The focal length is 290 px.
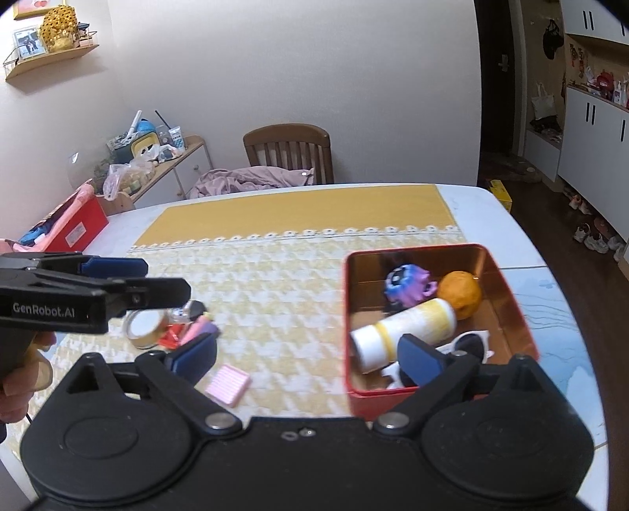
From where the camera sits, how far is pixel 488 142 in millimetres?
2335

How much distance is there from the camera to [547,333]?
10.57 inches

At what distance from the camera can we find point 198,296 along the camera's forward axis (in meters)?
0.43

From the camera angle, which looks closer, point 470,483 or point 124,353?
point 470,483

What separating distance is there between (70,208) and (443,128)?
1407 millimetres

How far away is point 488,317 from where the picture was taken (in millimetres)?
301

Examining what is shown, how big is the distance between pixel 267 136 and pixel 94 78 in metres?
0.89

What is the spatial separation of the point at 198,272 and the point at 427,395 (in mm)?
461

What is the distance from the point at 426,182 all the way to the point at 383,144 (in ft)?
0.91

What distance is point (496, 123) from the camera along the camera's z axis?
2193mm

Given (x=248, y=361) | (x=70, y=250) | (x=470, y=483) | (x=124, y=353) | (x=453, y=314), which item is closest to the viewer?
(x=470, y=483)

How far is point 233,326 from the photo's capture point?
370mm

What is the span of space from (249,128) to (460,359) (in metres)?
1.33

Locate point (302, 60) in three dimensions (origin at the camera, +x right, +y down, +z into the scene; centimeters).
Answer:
(-2.7, -85.0, 97.3)

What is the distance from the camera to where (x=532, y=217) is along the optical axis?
1608 mm

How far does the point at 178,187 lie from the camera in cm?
104.8

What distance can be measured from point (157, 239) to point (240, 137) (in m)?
0.83

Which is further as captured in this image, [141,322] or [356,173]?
[356,173]

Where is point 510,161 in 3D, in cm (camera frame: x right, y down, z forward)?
(195.5, -104.2, 220.1)

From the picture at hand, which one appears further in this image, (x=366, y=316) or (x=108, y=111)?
(x=108, y=111)

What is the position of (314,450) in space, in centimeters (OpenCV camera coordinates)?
(0.1, 3.5, 4.9)

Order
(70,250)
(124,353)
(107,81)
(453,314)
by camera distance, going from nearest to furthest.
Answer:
(453,314), (124,353), (70,250), (107,81)

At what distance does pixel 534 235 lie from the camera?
1.47m
